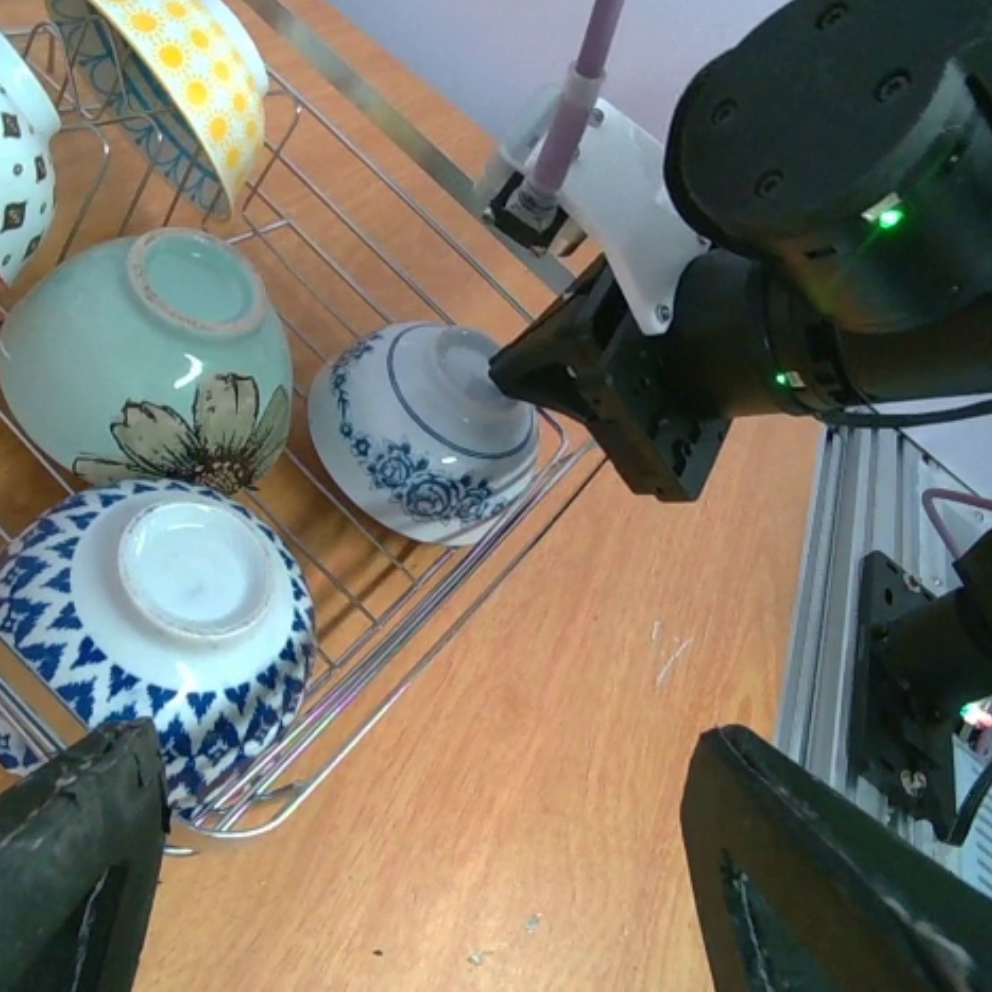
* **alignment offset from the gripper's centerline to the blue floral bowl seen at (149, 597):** left 7.9 centimetres, down 6.2 centimetres
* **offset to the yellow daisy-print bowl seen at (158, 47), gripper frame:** left 10.7 centimetres, up 8.2 centimetres, forward 29.1 centimetres
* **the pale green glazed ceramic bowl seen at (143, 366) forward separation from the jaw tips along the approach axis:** 19.6 centimetres
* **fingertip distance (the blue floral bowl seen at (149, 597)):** 16.0 centimetres
